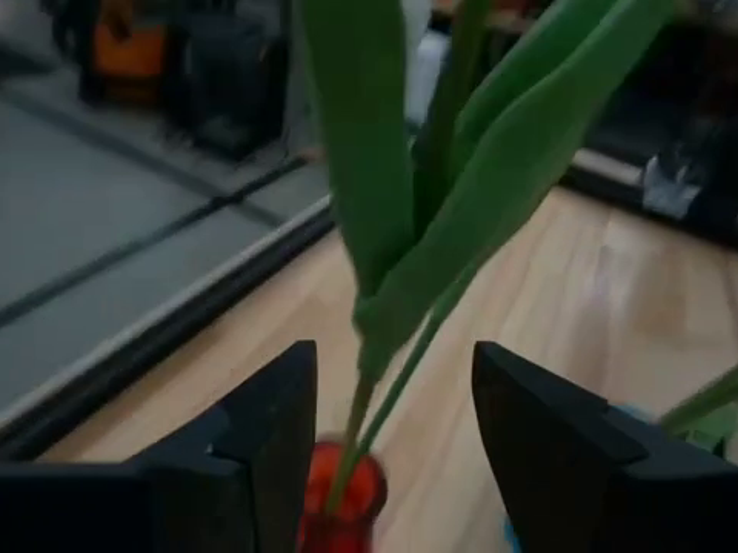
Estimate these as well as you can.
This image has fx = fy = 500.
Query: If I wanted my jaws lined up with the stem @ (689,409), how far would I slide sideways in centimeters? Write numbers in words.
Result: Right thirteen centimetres.
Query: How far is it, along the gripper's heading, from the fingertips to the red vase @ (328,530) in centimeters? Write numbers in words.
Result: Four centimetres.
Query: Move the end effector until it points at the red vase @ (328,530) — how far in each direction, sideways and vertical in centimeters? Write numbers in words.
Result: Left two centimetres, down nine centimetres.
